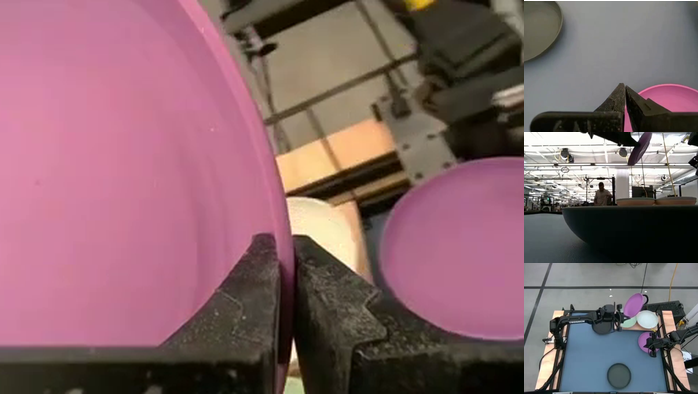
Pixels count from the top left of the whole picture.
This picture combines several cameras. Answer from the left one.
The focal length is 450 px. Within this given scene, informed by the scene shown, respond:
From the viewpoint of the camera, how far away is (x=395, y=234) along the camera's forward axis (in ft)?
1.546

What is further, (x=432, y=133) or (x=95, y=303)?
(x=432, y=133)

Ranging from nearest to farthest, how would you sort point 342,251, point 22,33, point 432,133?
point 22,33 → point 342,251 → point 432,133

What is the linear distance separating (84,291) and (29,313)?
27 millimetres

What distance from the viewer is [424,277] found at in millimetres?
435

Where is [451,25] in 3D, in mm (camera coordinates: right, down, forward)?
(172, -156, 406)

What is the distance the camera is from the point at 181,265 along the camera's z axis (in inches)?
5.22

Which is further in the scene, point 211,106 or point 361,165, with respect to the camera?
point 361,165

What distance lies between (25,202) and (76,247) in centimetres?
2.4

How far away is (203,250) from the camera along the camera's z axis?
0.421 ft

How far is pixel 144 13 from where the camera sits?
0.376 ft

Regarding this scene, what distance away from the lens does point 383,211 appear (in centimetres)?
51.5

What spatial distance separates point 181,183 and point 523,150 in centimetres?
45.6

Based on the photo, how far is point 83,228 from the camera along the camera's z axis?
144 mm

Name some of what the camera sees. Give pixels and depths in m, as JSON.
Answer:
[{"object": "plate", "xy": [36, 170], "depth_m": 0.145}]

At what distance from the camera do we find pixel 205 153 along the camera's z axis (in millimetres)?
119

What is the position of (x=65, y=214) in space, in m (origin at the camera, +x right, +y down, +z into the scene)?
(-0.065, 0.006, 0.145)

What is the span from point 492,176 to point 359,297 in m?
0.441
